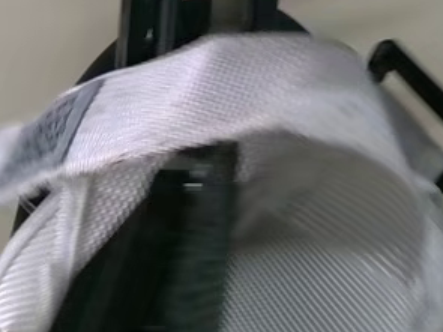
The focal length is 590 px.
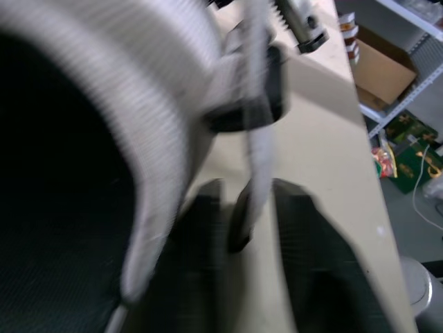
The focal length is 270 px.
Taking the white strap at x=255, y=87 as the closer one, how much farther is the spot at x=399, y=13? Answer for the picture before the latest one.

The extra depth of the spot at x=399, y=13 over the white strap at x=255, y=87 is 0.083 metres.

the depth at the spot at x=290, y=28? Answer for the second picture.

The depth at the spot at x=290, y=28 is 0.133 metres.

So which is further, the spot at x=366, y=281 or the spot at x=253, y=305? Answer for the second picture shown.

Measured from the camera, the farther of the spot at x=366, y=281 and the spot at x=253, y=305 is the spot at x=253, y=305.

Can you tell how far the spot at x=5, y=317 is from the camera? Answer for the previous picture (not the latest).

The spot at x=5, y=317 appears at a camera distance of 0.125 metres.

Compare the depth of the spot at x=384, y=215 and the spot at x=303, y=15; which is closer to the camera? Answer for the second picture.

Looking at the spot at x=384, y=215 and the spot at x=303, y=15, what sits nearer the lens is the spot at x=303, y=15.

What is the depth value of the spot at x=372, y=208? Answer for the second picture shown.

The depth of the spot at x=372, y=208 is 0.148 metres.

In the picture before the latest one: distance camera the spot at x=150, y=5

The picture puts the spot at x=150, y=5 at a depth of 0.117 metres.

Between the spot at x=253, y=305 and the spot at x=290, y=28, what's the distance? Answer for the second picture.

distance from the spot at x=253, y=305 to the spot at x=290, y=28 is roughly 0.124 metres

